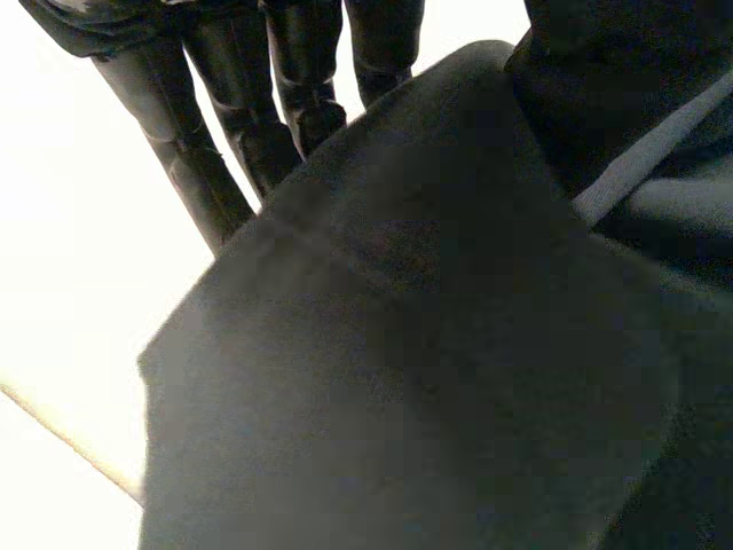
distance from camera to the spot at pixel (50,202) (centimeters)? 54.3 cm
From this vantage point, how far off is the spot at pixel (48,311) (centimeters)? 56.7 cm
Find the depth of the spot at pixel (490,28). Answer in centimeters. 65.0 cm
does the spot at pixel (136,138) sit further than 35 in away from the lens No
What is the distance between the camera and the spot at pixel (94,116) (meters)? 0.536 m
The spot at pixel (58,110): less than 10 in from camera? No
